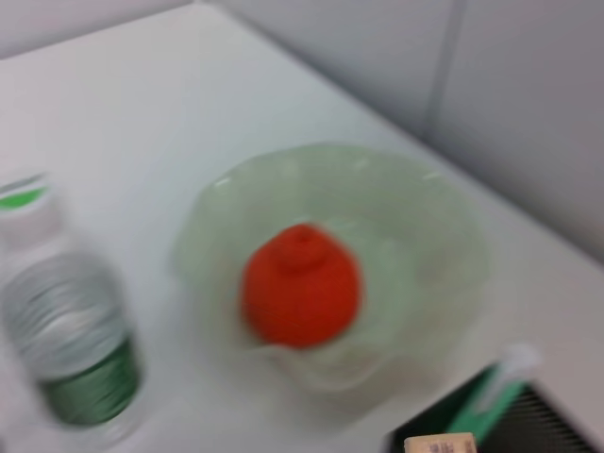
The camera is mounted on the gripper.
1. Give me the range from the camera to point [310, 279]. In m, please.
approximately 0.366 metres
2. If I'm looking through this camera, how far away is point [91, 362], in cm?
approximately 29.2 centimetres
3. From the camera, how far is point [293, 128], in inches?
approximately 23.0 inches
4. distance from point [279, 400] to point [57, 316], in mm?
approximately 156 millimetres
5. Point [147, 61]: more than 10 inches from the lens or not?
yes
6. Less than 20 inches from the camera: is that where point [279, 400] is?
yes
